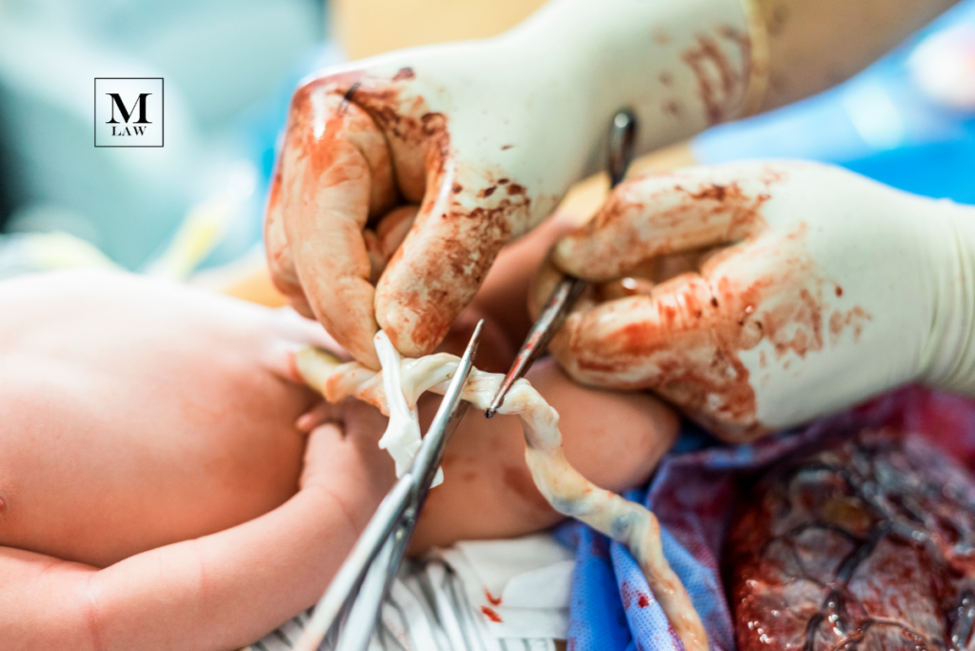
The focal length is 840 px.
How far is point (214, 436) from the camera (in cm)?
26.2
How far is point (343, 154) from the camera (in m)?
0.246
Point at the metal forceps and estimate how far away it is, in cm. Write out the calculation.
Pixel: (567, 284)
Edges: (490, 416), (634, 117)
Size in pixels = √((634 − 490)² + (416 − 117)²) = 332 px
Real size ≈ 10.5 cm
Distance = focal length × real size ÷ size in pixels = 840 × 10.5 ÷ 332 = 26.6 cm
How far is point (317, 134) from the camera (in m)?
0.249
